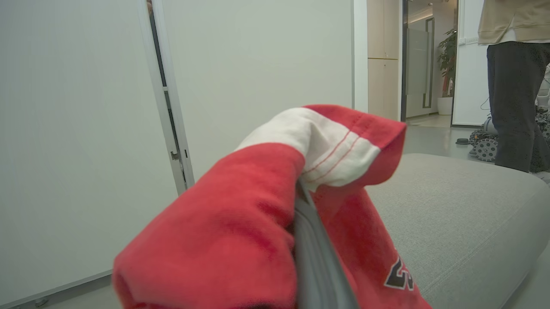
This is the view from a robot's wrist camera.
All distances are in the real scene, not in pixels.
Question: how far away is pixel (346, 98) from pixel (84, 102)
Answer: Approx. 120.5 centimetres.

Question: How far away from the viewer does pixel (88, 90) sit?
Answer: Approx. 70.2 centimetres.

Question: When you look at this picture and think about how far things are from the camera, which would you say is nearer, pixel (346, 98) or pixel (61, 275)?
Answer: Pixel (61, 275).

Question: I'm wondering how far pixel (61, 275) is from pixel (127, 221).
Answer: Approx. 30.0 centimetres.

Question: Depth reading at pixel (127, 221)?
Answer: Approx. 83.1 centimetres.

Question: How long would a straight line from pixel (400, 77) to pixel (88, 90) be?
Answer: Approx. 401.3 centimetres.

